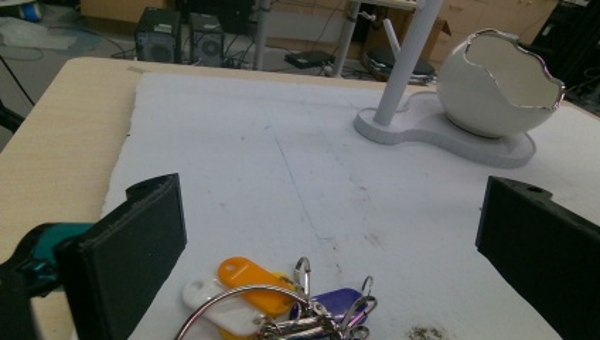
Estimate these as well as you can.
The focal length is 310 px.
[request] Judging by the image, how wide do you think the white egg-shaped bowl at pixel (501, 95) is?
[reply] 12.4 cm
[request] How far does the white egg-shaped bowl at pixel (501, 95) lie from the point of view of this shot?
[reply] 32.5 cm
